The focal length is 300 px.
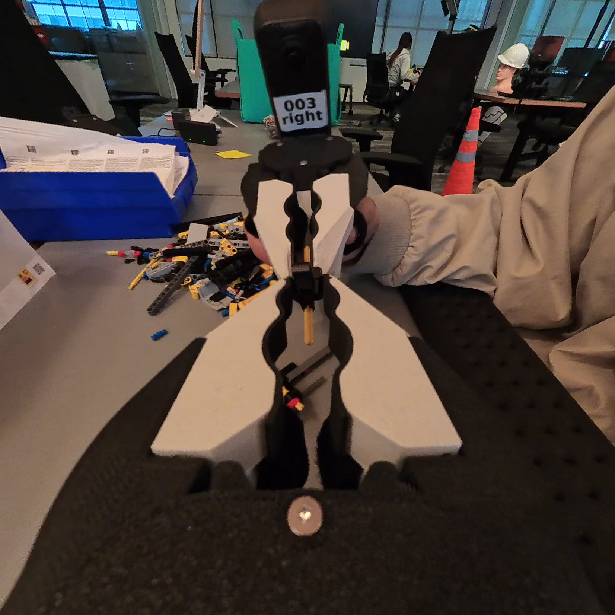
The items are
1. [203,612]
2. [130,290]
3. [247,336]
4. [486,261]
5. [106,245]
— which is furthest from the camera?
[106,245]

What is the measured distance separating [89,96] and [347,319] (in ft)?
18.79

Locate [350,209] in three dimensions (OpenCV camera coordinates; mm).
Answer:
(27, -61, 186)

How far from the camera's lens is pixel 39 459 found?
219mm

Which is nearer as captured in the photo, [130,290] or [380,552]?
[380,552]

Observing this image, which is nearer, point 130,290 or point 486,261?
point 486,261

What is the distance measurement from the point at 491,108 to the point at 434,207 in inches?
146.39

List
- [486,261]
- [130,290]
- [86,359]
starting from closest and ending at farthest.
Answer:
[86,359], [486,261], [130,290]

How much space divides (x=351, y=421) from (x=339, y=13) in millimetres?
6217

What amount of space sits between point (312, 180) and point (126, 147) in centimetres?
48.1

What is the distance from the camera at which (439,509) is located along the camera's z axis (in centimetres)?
5.0

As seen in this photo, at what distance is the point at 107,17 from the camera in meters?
5.03

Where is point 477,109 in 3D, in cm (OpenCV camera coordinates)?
(99.8, -116.3, 173.9)

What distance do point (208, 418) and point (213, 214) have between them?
0.54 m

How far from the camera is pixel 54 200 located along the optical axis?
1.342ft

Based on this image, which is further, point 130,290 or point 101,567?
point 130,290

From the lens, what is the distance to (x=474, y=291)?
356 mm

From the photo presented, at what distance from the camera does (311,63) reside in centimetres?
19.5

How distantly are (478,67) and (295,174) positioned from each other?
1.10m

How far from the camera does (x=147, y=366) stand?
0.28m

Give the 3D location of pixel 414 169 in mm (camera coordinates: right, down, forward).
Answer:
(385, -497, 1074)

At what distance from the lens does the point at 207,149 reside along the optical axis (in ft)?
2.99

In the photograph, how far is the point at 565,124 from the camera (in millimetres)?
2927
